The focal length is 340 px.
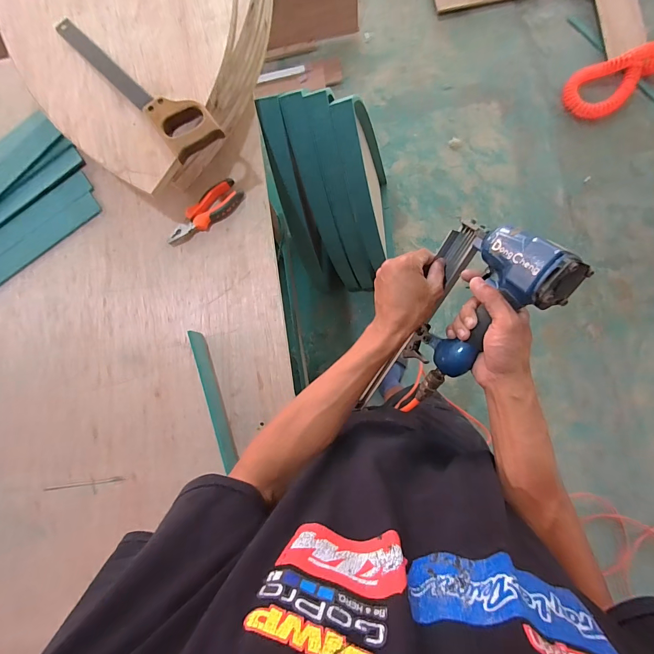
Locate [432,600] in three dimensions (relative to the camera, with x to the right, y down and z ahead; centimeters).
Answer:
(6.8, 17.6, 21.8)

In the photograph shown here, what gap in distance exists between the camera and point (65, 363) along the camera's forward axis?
2.178 ft

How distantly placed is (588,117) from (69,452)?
216.5 centimetres

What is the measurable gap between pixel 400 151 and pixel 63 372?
149.6 centimetres

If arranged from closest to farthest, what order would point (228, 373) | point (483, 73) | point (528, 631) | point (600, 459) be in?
point (528, 631) → point (228, 373) → point (600, 459) → point (483, 73)

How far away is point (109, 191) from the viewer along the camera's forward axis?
2.276 feet

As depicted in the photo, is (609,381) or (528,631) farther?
(609,381)

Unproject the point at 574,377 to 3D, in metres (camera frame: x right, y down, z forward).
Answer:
(1.004, 0.205, 1.371)

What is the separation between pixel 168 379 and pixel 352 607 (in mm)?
564

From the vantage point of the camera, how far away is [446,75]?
1.54 m

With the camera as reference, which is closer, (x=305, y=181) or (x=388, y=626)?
(x=388, y=626)

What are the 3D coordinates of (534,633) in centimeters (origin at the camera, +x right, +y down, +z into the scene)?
(11.7, 17.3, 19.1)

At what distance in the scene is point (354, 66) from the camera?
154.7 centimetres

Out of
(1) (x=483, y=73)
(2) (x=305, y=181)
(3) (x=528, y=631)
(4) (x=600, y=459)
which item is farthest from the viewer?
(1) (x=483, y=73)

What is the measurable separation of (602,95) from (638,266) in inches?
29.42

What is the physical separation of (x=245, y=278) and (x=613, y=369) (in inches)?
60.43

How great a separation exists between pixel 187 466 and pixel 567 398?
57.79 inches

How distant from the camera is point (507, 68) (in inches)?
59.67

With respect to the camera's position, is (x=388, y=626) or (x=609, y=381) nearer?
(x=388, y=626)

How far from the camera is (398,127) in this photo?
1548mm

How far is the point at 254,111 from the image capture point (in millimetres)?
704

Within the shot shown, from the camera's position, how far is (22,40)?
0.59m

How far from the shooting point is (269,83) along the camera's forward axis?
1.43 metres
